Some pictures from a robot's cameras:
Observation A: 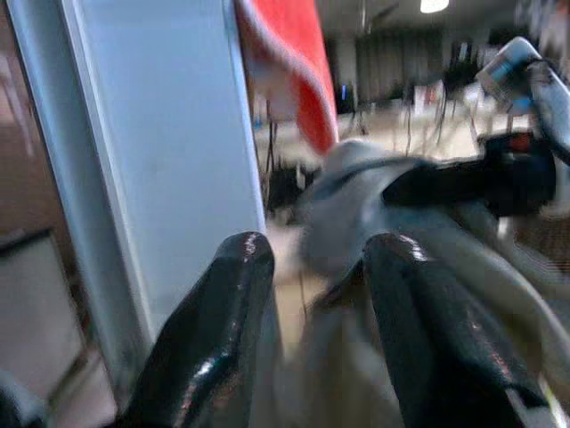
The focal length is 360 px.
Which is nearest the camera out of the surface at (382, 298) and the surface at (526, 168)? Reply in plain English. The closer one is the surface at (382, 298).
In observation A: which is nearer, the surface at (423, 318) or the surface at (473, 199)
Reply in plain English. The surface at (423, 318) is the nearer one.
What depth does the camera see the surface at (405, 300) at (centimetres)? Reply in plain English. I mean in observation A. Maybe 7.1 centimeters.
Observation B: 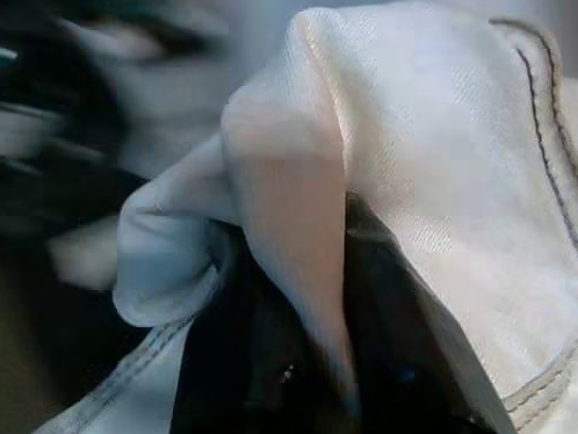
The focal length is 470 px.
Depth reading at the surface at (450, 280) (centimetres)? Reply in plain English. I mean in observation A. Estimated at 7.1 centimeters.
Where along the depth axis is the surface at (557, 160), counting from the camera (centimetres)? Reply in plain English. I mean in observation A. The surface at (557, 160) sits about 21.2 centimeters away.
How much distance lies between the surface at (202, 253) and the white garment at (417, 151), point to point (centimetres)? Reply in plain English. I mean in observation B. About 4.9 centimeters, straight-line.
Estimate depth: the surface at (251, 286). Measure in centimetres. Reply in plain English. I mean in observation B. Estimated at 6.2 centimeters.
